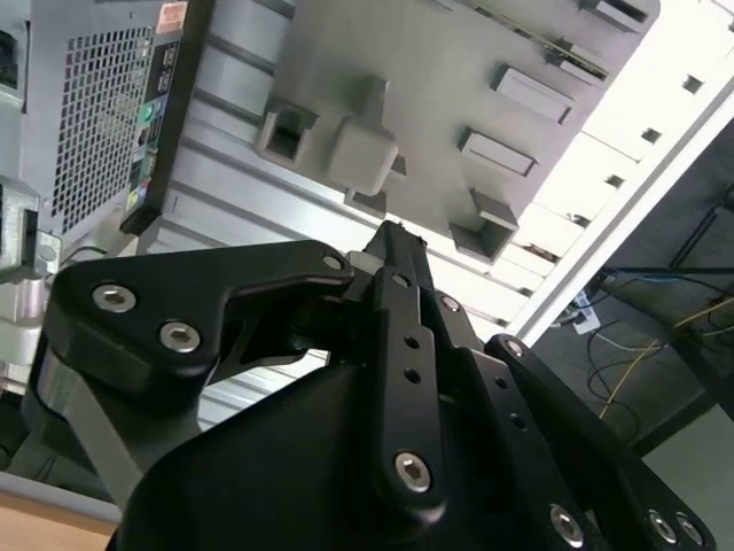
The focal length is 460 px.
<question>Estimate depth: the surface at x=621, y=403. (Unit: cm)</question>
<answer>161.1</answer>
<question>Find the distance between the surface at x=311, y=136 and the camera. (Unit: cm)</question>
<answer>31.0</answer>
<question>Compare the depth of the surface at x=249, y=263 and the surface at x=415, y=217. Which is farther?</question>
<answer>surface at x=415, y=217</answer>
